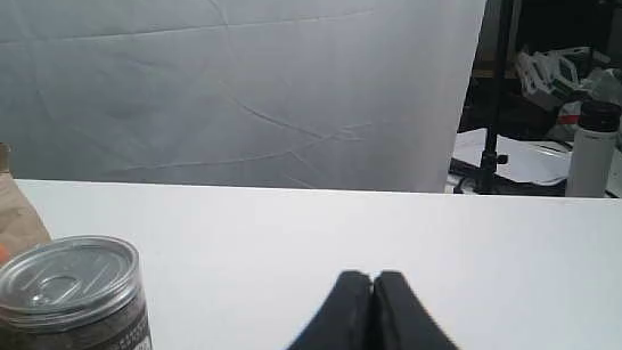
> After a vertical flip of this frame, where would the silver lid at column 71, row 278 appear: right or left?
left
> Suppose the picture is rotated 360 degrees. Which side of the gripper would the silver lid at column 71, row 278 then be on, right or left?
left
